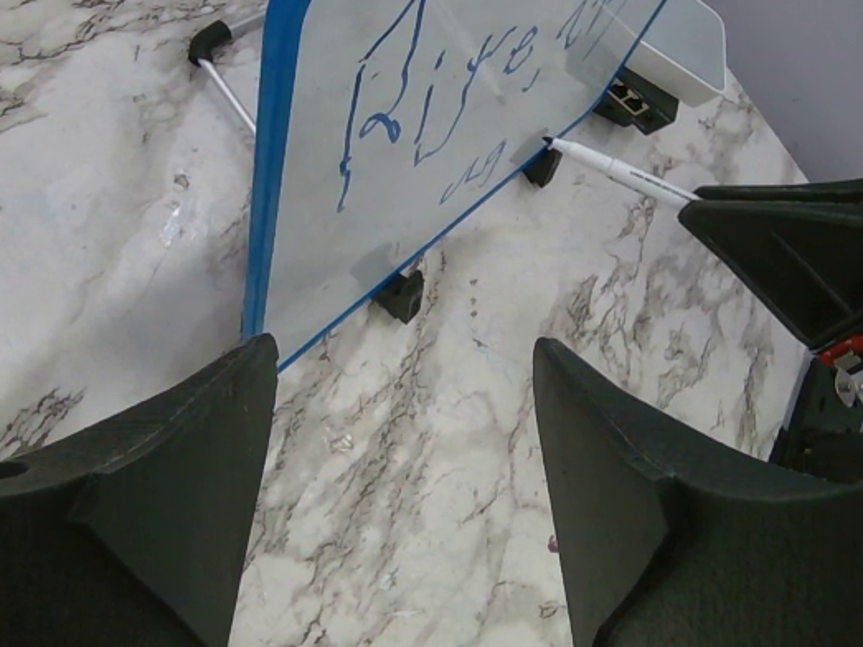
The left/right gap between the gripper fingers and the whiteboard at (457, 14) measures 13 millimetres to the right.
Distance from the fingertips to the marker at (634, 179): 190 millimetres.
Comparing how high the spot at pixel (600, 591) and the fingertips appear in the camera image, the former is lower.
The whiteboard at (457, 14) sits 170 millimetres from the camera.
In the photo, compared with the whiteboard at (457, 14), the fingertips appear lower.
